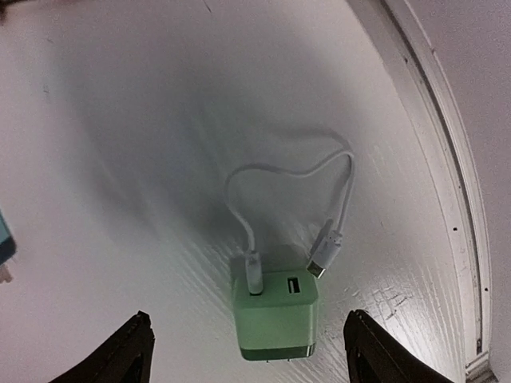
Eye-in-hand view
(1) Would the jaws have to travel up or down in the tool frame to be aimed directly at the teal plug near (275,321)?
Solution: Down
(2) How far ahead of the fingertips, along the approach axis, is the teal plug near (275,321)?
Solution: 2.3 centimeters
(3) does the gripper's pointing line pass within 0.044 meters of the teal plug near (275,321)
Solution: Yes
